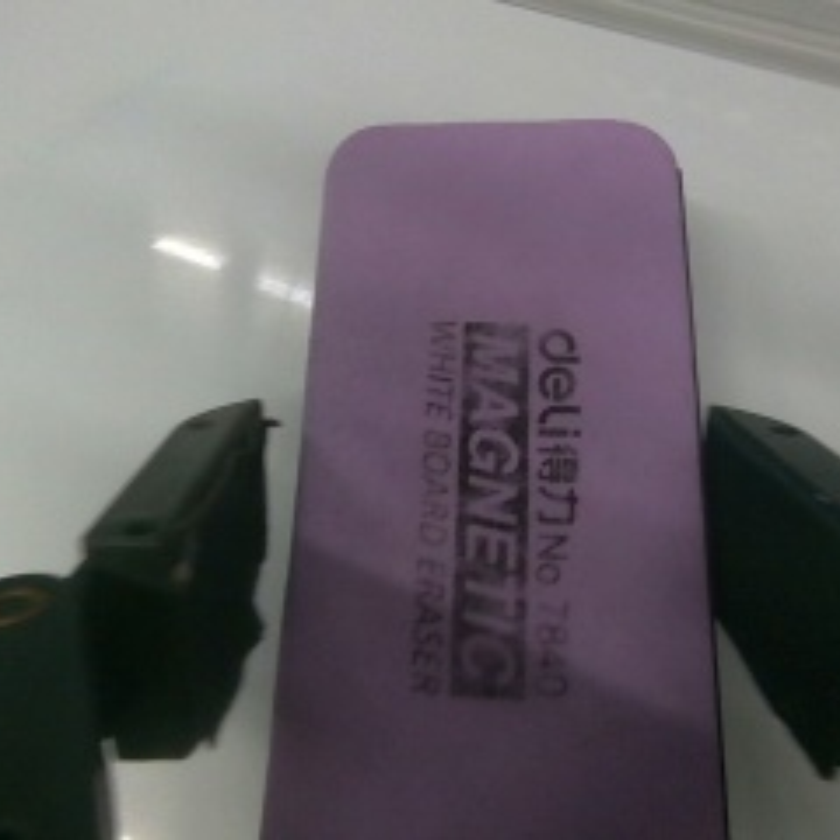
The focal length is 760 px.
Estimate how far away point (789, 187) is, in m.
0.13
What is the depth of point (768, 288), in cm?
12.9
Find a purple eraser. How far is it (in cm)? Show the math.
Location: (495, 673)
Endpoints: (302, 481), (698, 481)
Apparent size = 698 - 302 = 396 px
True size: about 4.3 cm
Depth = focal length * true size / apparent size = 760 * 4.3 / 396 = 8.3 cm
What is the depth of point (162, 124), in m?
0.15
